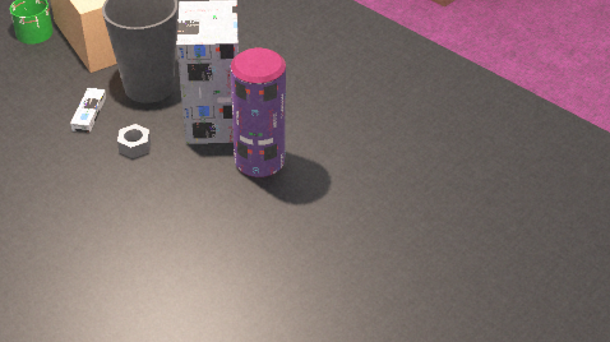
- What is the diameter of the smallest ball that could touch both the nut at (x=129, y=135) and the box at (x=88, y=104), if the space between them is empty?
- 0.04 metres
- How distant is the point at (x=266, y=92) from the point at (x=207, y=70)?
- 0.08 metres
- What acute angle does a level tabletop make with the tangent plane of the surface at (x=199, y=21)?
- 0 deg
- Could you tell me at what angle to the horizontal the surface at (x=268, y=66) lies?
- 1 deg
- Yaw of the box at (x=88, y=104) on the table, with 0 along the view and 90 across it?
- 7 deg
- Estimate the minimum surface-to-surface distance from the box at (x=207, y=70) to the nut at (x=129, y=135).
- 0.04 metres
